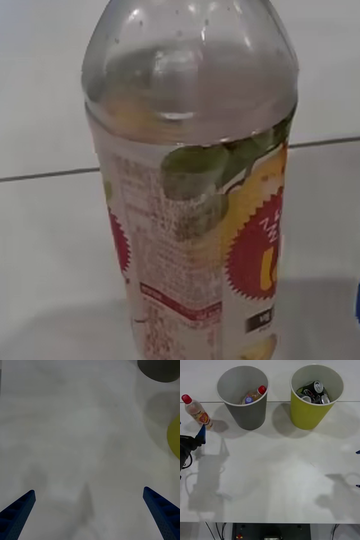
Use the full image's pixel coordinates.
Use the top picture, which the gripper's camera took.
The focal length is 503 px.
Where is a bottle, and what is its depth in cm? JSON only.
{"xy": [194, 129], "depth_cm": 13.7}
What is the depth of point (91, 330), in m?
0.258
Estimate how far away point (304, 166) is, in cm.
35.0
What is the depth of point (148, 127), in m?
0.139
